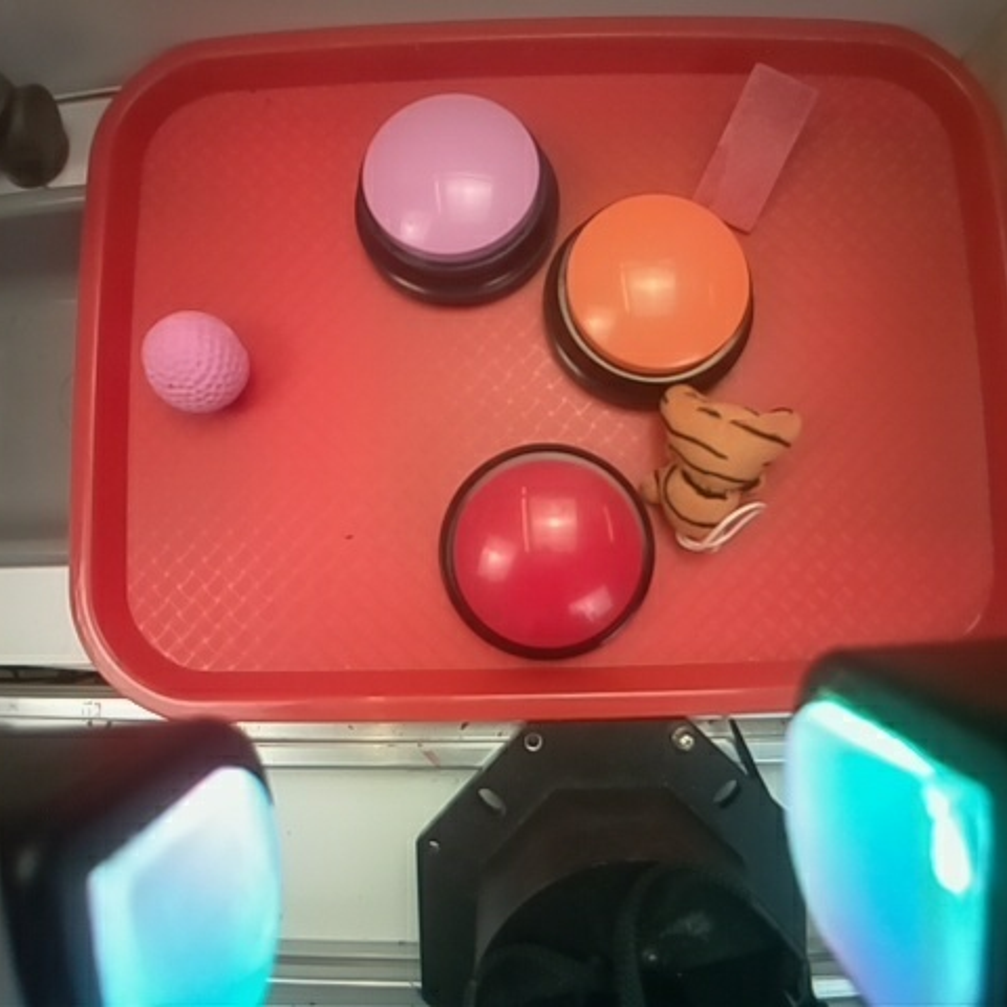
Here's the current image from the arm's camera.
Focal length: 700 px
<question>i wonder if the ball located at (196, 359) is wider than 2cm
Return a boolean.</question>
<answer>True</answer>
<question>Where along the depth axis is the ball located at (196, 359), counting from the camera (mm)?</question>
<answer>Approximately 265mm.</answer>
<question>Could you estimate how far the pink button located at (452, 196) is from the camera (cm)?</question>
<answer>I'd say 26.8cm.</answer>
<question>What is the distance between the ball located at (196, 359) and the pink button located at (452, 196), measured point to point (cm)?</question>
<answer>They're about 11.9cm apart.</answer>
